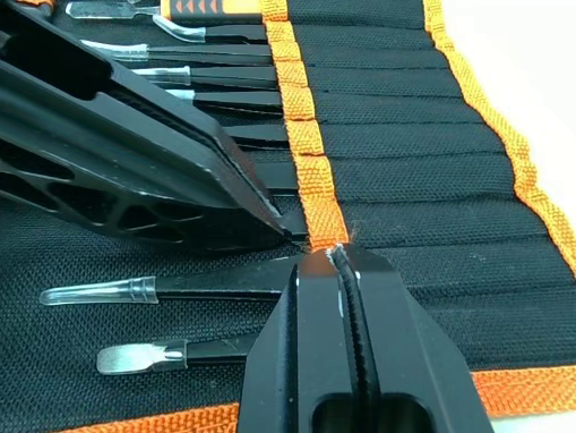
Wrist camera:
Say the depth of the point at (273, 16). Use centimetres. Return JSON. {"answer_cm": 17.5}
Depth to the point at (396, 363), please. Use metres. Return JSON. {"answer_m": 0.061}
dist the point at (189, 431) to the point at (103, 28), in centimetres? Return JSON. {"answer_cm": 14.6}
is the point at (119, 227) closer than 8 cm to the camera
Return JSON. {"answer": false}
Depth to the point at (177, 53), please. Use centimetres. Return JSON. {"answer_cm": 16.0}
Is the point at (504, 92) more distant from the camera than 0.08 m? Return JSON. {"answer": true}
